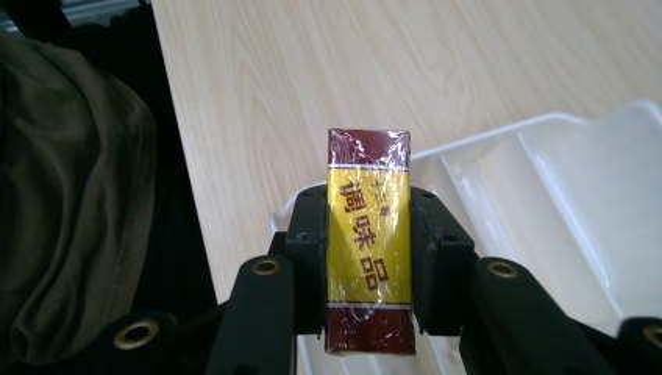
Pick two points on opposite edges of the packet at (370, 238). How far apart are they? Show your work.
Real size ≈ 5.8 cm
Edges: (370, 132), (370, 352)
Size in pixels = 352 - 132 = 220 px
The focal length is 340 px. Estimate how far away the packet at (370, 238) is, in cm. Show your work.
Distance from the camera = focal length × real size / size in pixels = 340 × 5.8 / 220 = 9.0 cm
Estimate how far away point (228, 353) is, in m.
0.049
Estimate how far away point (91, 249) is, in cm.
32.8
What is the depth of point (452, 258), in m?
0.072
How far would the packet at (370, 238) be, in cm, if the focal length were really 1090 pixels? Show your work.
Distance from the camera = focal length × real size / size in pixels = 1090 × 5.8 / 220 = 28.7 cm
